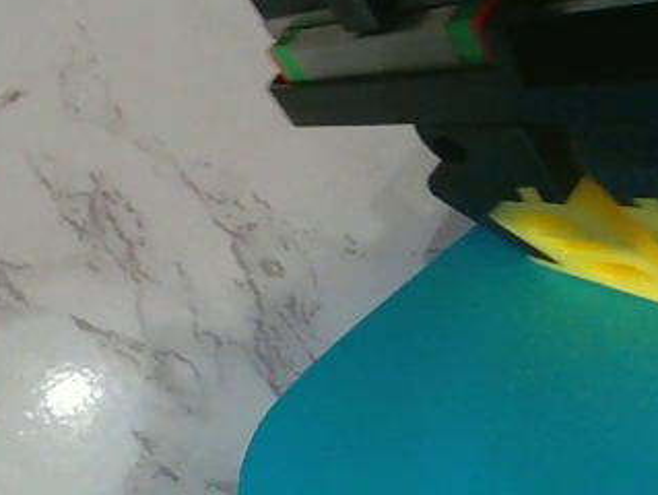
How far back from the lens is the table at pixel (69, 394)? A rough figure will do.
Its depth is about 15 centimetres.
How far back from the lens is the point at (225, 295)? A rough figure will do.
Its depth is about 16 centimetres.
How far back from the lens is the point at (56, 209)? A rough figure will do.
Its depth is about 17 centimetres.
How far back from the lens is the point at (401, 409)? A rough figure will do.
Its depth is about 15 centimetres.
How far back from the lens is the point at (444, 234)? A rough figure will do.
Its depth is about 17 centimetres.
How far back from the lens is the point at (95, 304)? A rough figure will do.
Its depth is about 16 centimetres.
